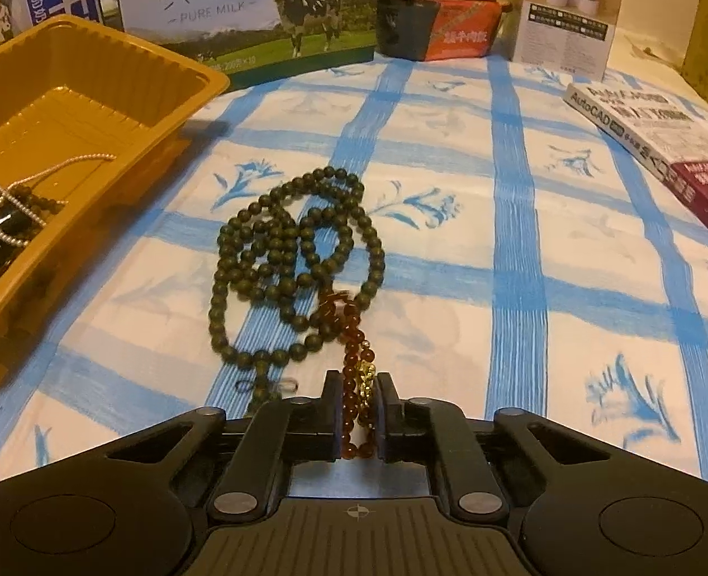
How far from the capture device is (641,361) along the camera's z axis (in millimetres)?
171

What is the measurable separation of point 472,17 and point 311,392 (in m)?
0.48

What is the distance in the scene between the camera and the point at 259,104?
1.129 feet

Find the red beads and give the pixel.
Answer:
(352, 343)

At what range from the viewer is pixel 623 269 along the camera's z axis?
212 millimetres

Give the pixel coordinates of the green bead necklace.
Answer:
(291, 254)

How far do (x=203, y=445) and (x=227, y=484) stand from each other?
0.02 metres

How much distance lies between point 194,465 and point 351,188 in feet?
0.70

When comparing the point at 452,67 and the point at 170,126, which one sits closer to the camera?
the point at 170,126

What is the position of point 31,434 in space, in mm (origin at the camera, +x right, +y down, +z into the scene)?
(-149, 68, 141)

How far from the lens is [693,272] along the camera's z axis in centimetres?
21.2

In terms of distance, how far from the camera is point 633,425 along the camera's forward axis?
5.86 inches

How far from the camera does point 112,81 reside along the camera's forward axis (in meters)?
0.28

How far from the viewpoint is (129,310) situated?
0.629ft

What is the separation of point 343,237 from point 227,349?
8.7 centimetres

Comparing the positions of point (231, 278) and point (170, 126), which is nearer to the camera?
point (231, 278)

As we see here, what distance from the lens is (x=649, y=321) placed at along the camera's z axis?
18.7cm

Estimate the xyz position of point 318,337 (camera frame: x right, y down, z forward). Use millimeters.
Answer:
(-15, 21, 180)

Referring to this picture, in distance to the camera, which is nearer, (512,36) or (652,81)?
(512,36)
